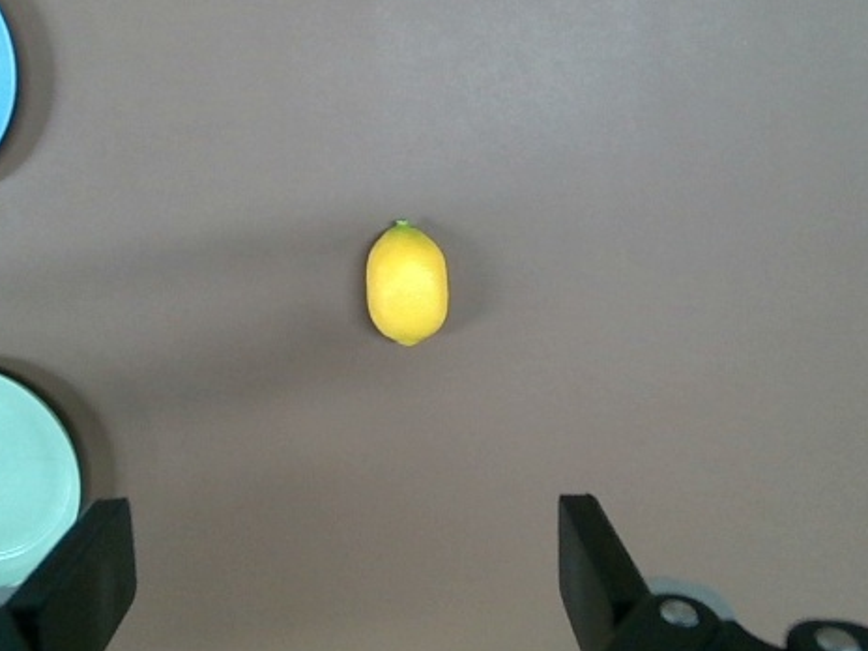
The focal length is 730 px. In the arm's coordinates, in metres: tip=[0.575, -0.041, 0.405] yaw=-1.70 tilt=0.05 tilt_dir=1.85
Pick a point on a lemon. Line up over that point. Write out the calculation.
Lemon: pixel (405, 266)
Spot straight below the gripper: (398, 258)
Offset right in the image ≈ 0.005 m
Offset up in the image ≈ -0.005 m
Image right, in the arm's axes = (cos(yaw), sin(yaw)) = (cos(-1.70), sin(-1.70)) = (-0.129, -0.992)
Image up, in the arm's axes = (-sin(yaw), cos(yaw)) = (0.992, -0.129)
Move = offset right * image right + offset up * image up = 0.005 * (-0.129, -0.992) + (-0.005) * (0.992, -0.129) = (-0.006, -0.004) m
New position = tip + move = (0.575, -0.041) + (-0.006, -0.004) = (0.569, -0.045) m
Length of the move = sqrt((-0.006)^2 + (-0.004)^2) = 0.007 m
Lined up already (within 0.02 m)? 0.007 < 0.02, so yes
